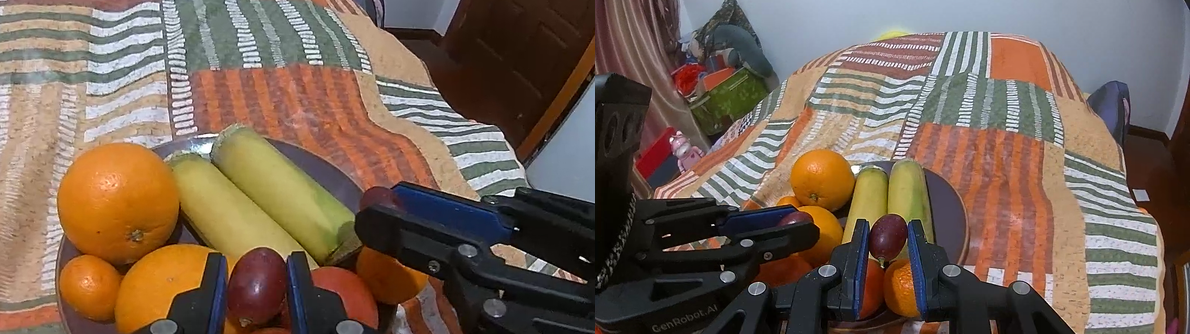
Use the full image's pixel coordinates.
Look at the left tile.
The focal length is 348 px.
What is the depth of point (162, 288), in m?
0.132
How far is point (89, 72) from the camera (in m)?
0.274
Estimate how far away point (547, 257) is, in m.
0.106
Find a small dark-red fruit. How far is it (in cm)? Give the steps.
Pixel: (254, 283)
Opposite edges: (256, 248), (256, 327)
Size in the image = 327 - 248 = 79 px
True size ≈ 2.7 cm
Distance from the camera = focal length · true size / size in the image = 348 · 2.7 / 79 = 11.9 cm
